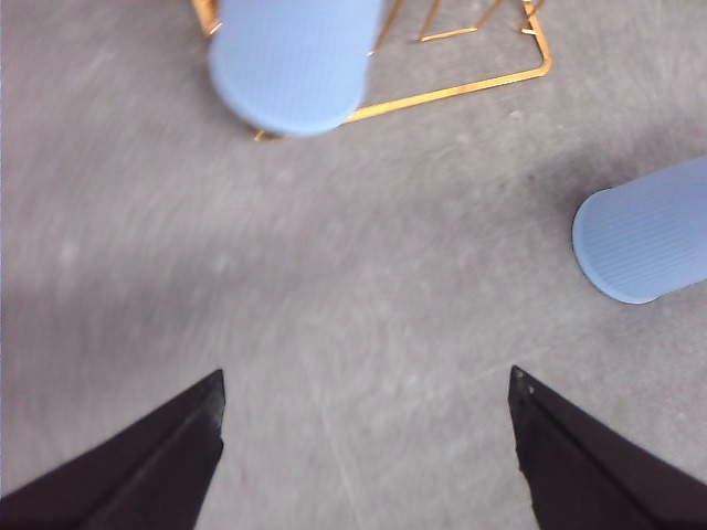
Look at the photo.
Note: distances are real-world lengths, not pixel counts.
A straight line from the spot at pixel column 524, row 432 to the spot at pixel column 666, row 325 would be 294 mm long.
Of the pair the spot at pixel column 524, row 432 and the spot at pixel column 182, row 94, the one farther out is the spot at pixel column 182, row 94.
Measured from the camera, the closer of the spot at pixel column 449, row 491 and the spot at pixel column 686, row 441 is the spot at pixel column 449, row 491.
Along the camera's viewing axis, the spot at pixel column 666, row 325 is 353 mm out.
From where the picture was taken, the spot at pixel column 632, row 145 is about 381 mm away.
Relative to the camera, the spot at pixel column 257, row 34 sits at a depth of 222 mm.
